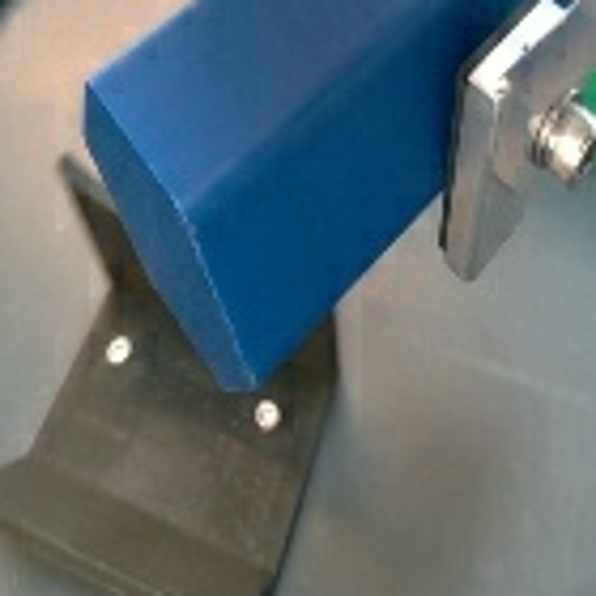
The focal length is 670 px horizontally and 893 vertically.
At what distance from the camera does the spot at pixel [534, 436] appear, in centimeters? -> 28.8 cm
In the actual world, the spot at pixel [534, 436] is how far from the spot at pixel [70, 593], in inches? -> 8.0 in
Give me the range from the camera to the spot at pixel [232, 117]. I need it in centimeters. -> 10.1 cm
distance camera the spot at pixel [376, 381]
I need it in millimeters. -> 308 mm
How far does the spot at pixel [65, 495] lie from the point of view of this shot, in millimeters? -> 283 mm
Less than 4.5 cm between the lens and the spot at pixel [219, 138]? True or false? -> False
